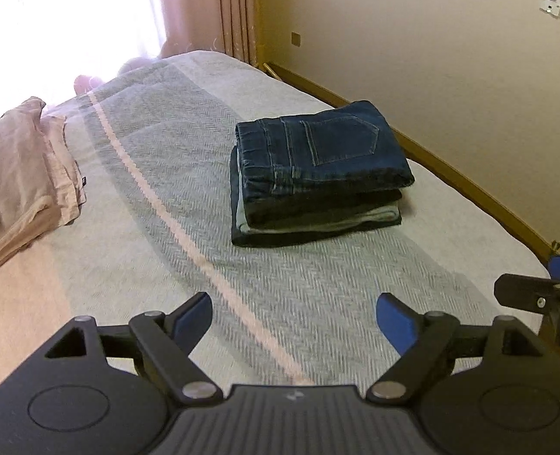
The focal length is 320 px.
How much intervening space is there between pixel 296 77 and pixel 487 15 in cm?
141.2

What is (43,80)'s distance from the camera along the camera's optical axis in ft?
4.64

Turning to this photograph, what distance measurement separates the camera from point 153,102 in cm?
83.3

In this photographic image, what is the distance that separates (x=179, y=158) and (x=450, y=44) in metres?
1.27

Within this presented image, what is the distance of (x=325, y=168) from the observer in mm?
501

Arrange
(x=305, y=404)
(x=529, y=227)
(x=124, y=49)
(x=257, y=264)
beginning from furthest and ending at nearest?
(x=124, y=49) > (x=529, y=227) > (x=257, y=264) > (x=305, y=404)

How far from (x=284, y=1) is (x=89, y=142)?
5.543 ft

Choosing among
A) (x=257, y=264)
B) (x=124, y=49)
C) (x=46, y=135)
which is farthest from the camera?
(x=124, y=49)

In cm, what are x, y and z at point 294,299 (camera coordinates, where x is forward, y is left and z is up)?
(47.4, -2.1, -10.7)

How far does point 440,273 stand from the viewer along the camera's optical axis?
475 mm

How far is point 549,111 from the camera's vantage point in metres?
0.91

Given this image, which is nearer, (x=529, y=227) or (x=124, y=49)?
(x=529, y=227)

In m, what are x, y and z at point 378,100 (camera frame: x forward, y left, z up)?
(1.690, -0.553, 0.725)

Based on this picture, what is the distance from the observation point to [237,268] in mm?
510

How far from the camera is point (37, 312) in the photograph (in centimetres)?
45.2

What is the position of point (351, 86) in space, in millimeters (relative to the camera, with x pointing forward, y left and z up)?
(1794, -418, 849)

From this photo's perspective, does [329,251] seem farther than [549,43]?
No

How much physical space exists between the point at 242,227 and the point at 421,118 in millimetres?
1404

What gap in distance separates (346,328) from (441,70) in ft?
4.50

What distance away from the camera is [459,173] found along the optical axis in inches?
58.47

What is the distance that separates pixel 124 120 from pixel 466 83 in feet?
4.51

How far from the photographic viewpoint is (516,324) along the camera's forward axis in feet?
0.25

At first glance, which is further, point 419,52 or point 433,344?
point 419,52
